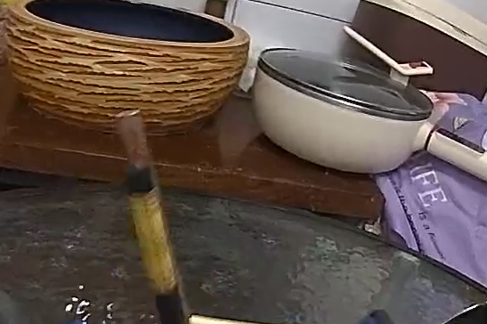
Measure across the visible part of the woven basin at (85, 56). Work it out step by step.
Real span: about 33.8 cm
Edges: (8, 49), (238, 79)
Apparent span = sqrt((238 - 8)^2 + (79 - 49)^2) = 232 px
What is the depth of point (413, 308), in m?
0.529
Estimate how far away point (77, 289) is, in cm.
44.9
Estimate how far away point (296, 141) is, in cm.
78.5
